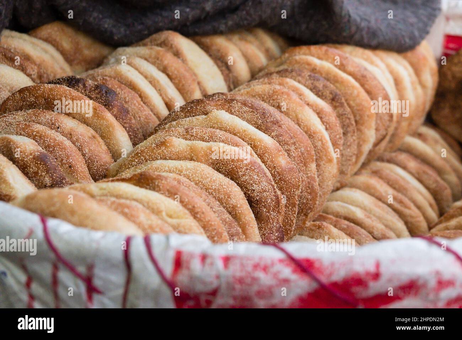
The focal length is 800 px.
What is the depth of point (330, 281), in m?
0.757
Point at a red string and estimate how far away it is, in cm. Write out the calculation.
Pixel: (316, 278)
Endpoints: (263, 243), (360, 306)
Span in pixels = sqrt((360 - 263)^2 + (306 - 243)^2) = 116 px
Physical span: about 11.0 cm
Distance = focal length * physical span / span in pixels = 800 * 11.0 / 116 = 75.9 cm
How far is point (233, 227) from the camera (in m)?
0.877
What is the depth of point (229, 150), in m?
0.927
